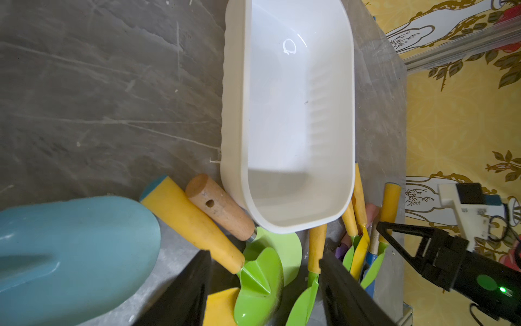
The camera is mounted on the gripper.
<question>I'm trying to figure out where the shovel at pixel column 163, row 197 is compared to the tips of the gripper fingers. Can you give me x, y, z in cm? The axes follow the camera: x right, y down, z forward.</question>
<answer>(-7.1, -2.4, 3.7)</answer>
